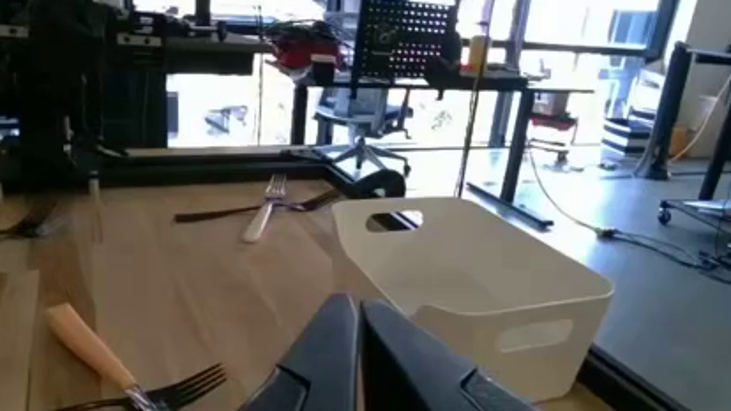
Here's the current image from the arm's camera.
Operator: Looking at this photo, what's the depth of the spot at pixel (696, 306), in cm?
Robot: Close to 260.6 centimeters.
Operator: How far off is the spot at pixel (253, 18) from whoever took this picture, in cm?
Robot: Depth: 360.9 centimeters.
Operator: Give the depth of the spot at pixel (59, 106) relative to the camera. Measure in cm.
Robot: Estimated at 64.4 centimeters.
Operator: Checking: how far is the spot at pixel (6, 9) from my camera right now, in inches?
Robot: Maybe 21.6 inches.
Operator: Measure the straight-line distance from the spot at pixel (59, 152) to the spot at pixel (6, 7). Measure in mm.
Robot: Estimated: 172 millimeters.
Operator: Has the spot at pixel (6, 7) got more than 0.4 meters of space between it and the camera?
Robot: Yes.
